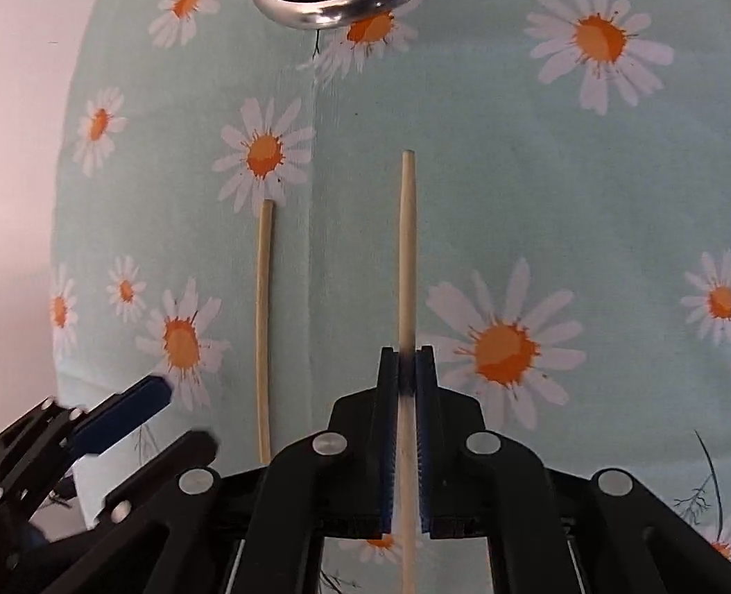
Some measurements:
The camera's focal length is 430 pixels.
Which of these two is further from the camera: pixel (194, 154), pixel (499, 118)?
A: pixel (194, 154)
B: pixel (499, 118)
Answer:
A: pixel (194, 154)
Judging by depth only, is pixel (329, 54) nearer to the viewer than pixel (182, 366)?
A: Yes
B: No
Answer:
A: Yes
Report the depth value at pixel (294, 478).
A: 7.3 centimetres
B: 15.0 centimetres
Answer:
A: 7.3 centimetres
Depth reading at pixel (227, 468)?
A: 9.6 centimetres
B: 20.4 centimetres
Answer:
B: 20.4 centimetres
